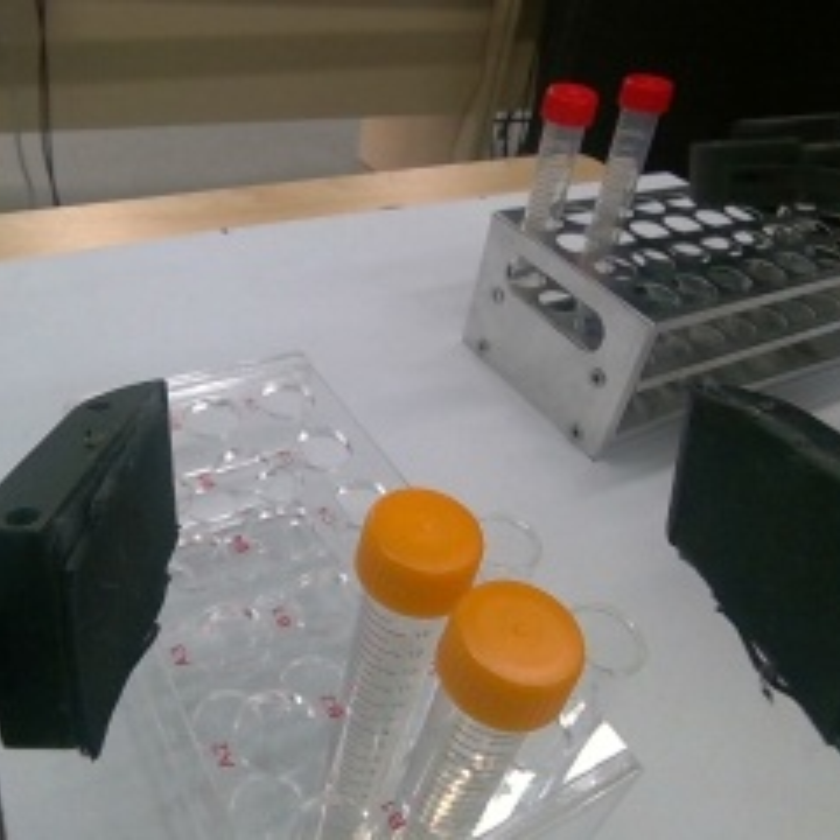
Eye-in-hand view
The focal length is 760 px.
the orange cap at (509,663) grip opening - 0.020 metres
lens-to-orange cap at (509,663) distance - 0.110 metres
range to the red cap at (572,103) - 0.308 metres
